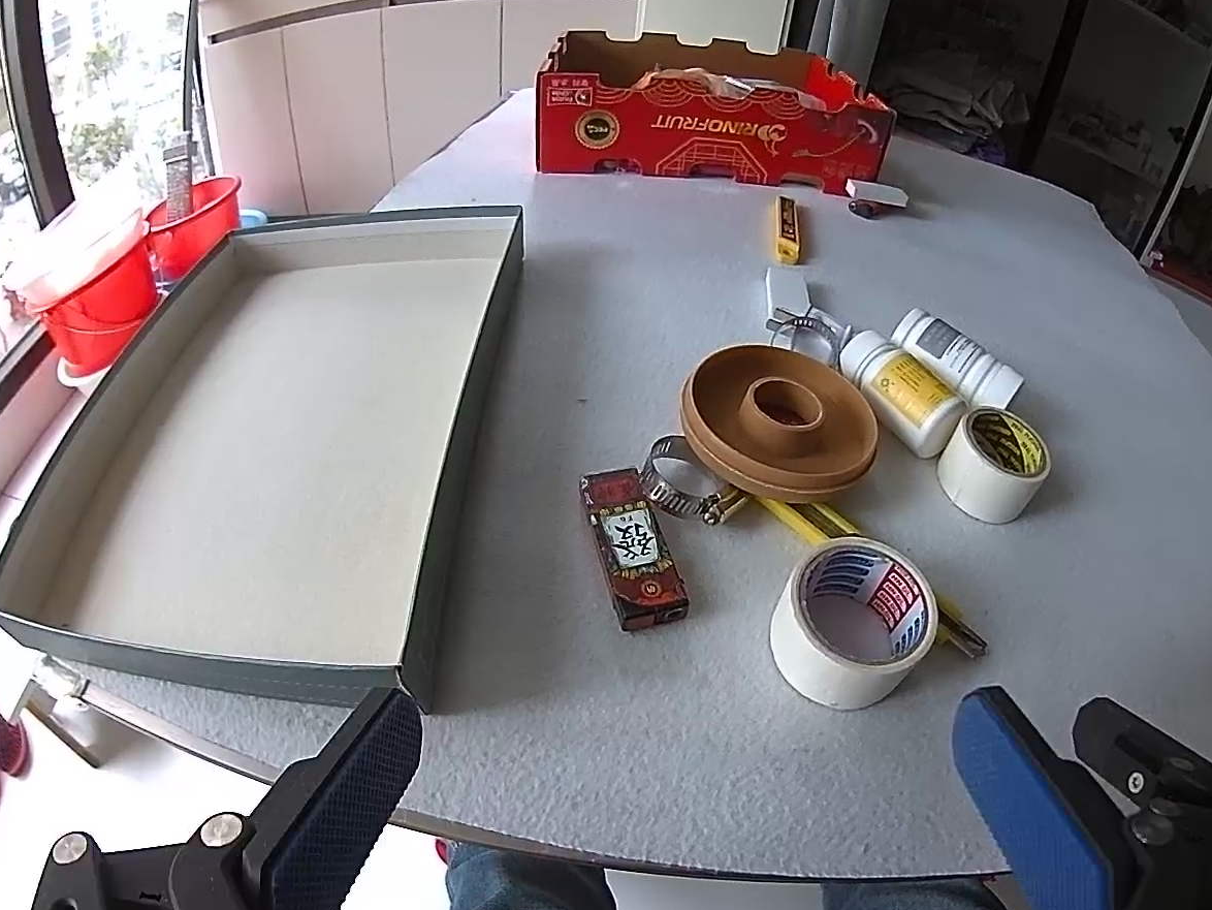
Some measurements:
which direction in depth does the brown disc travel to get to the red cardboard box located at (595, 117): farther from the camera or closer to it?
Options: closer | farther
farther

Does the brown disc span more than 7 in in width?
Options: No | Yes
No

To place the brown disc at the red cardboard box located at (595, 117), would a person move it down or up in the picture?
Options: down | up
up

